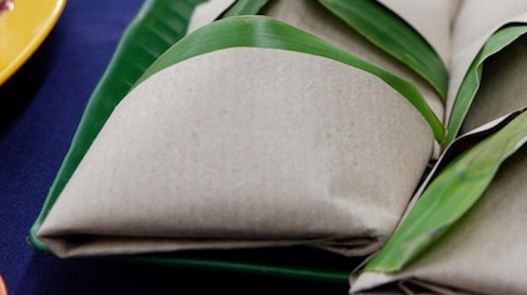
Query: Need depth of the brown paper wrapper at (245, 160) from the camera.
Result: 425 mm.
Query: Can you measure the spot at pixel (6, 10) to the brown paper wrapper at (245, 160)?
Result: 181 mm.
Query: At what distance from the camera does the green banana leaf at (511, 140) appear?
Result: 423 mm.
